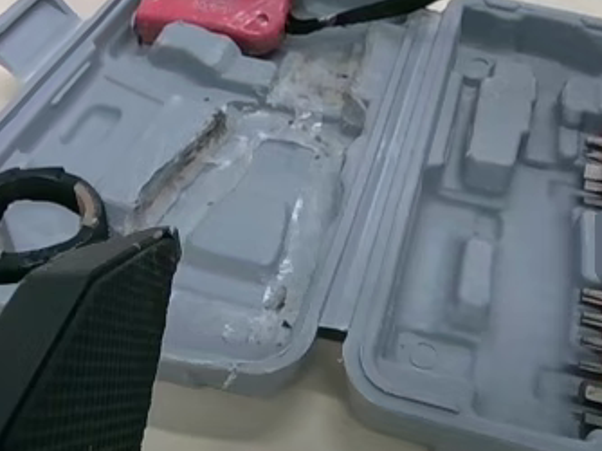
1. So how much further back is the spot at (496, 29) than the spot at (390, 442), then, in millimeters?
106 millimetres
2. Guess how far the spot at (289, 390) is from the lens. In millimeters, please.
192 millimetres
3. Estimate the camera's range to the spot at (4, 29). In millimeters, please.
250 millimetres
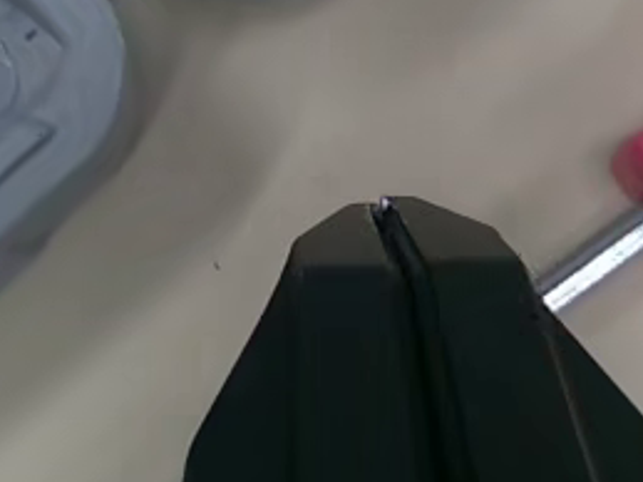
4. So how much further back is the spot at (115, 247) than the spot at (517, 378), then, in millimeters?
64 millimetres
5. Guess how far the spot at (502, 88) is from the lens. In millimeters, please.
131 millimetres
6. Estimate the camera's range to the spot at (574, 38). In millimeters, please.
131 millimetres
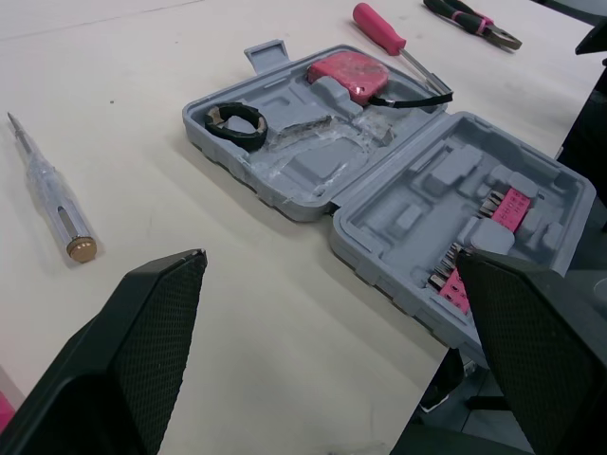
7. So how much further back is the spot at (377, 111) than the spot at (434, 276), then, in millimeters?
119 millimetres
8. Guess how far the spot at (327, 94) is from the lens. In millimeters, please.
306 millimetres
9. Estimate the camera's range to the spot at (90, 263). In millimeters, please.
187 millimetres
